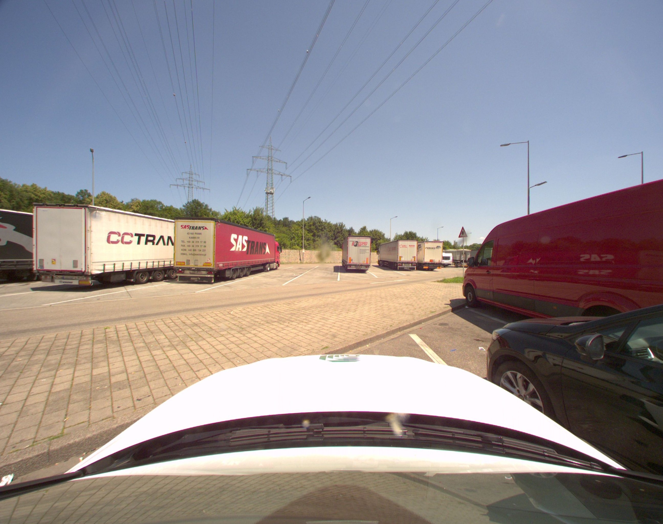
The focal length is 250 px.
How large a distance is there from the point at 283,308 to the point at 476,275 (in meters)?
5.93

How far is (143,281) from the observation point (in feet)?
48.1

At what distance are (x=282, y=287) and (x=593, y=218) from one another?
12.8 metres

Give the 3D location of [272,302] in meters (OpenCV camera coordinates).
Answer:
(-2.26, 1.46, 8.78)

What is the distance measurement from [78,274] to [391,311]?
1429cm

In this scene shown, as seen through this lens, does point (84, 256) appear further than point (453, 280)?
No

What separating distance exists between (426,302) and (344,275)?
15.8m

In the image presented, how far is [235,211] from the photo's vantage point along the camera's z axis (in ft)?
143

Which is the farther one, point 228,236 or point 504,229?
point 228,236

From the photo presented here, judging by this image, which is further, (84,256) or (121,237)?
(121,237)

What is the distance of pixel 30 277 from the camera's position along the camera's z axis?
14.9 m

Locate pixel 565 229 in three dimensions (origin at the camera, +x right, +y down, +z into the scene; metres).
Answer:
(4.12, -0.54, 4.45)

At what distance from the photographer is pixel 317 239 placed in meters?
54.8

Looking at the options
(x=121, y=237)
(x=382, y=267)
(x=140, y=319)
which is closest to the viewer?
(x=140, y=319)

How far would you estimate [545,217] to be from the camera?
4.96m

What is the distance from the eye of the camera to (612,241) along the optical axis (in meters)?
3.61

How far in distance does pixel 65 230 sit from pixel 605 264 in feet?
59.8

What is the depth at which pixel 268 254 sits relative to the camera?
26.0 meters

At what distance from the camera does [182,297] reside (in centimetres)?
1039

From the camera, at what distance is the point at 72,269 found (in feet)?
37.7

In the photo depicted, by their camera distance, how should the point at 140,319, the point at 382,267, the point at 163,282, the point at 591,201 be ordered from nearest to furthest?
the point at 591,201 → the point at 140,319 → the point at 163,282 → the point at 382,267

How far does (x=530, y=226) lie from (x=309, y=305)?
5.89 meters

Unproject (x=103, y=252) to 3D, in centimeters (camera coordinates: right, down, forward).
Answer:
(-1142, -39, 1219)
